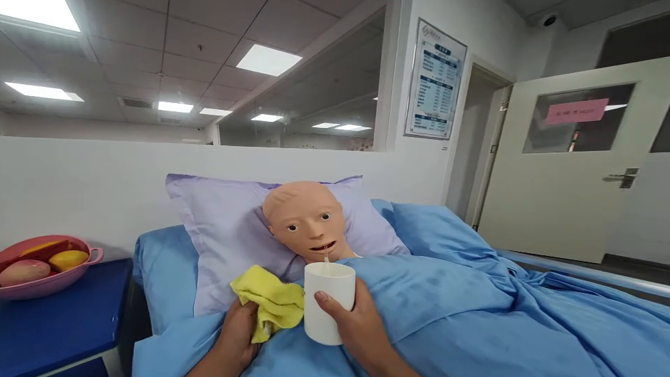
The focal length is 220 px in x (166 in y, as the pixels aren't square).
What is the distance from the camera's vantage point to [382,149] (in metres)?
1.53

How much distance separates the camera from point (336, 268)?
0.995ft

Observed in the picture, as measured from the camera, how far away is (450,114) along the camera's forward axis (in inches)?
73.12

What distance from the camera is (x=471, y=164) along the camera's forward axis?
3043 mm

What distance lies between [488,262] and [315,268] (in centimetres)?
51.7

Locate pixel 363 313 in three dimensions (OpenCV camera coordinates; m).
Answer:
(0.034, 0.207, 0.270)

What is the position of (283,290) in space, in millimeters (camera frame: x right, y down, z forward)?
(-81, 217, 319)

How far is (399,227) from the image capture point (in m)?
0.77

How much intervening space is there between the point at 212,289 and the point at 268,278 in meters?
0.12

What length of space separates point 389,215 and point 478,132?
2.39 metres

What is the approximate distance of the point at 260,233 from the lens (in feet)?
1.41

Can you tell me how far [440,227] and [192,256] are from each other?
2.239 ft

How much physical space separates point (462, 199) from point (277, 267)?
308.7 centimetres

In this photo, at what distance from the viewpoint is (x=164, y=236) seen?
418 mm

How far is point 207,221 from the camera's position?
1.329ft

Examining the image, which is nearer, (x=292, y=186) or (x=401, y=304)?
(x=401, y=304)

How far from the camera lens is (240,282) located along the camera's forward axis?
0.32m

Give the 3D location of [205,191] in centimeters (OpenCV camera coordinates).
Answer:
(-29.6, 0.7, 44.0)

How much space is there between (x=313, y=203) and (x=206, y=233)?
0.24m
